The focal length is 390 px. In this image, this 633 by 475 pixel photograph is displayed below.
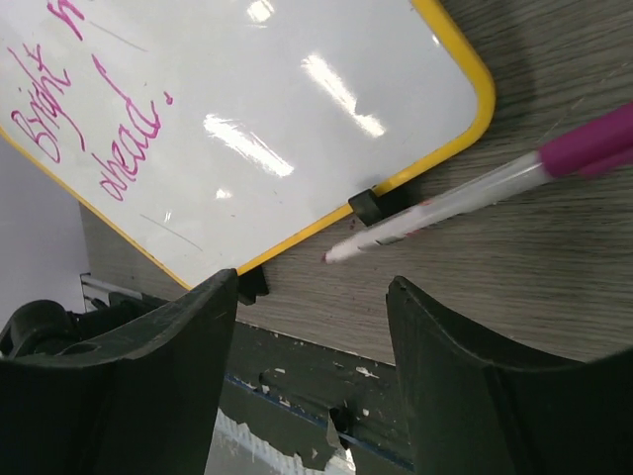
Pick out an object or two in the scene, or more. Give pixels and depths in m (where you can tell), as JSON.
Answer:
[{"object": "magenta cap", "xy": [591, 144]}, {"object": "clip", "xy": [371, 206], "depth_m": 0.178}]

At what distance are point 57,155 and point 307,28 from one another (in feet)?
0.768

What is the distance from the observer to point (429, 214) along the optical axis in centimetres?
16.8

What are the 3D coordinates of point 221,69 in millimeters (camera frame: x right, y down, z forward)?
(-43, -75, 172)

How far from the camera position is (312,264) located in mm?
264

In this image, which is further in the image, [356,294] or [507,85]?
[356,294]

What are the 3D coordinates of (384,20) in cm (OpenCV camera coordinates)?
(2.3, -7.4, 13.1)

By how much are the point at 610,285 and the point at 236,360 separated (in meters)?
0.300

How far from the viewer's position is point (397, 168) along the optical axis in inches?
6.69

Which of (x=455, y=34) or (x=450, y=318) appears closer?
(x=450, y=318)

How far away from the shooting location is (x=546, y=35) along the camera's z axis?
0.147 metres

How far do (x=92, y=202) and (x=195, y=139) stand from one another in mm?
155

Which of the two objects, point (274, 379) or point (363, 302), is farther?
point (274, 379)

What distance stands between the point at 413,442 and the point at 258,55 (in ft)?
0.501

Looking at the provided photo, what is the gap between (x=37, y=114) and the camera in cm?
25.7

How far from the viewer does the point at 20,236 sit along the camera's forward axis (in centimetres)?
68.1

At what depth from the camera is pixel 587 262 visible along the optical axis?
149mm

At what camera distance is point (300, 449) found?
306 mm
